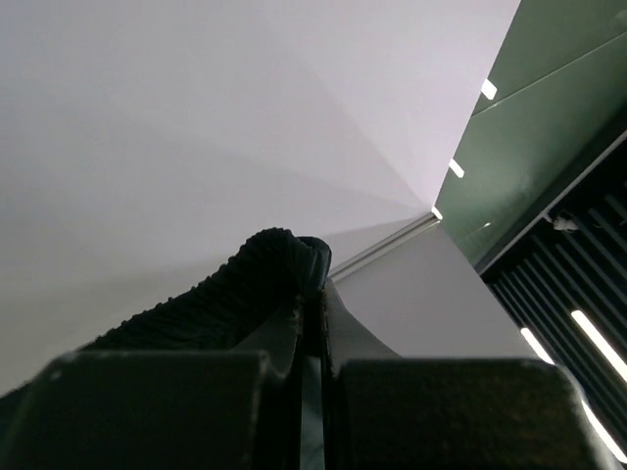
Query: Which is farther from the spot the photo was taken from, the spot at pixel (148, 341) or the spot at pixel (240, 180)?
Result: The spot at pixel (240, 180)
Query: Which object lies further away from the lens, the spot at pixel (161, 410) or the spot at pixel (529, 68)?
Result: The spot at pixel (529, 68)
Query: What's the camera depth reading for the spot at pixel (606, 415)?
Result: 272.6 cm
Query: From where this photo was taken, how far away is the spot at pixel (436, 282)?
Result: 95.1 cm
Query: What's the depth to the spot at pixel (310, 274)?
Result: 13.0 cm
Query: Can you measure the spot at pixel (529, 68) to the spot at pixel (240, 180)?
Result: 75.9 cm
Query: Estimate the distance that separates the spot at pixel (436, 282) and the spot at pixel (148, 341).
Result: 89.3 cm
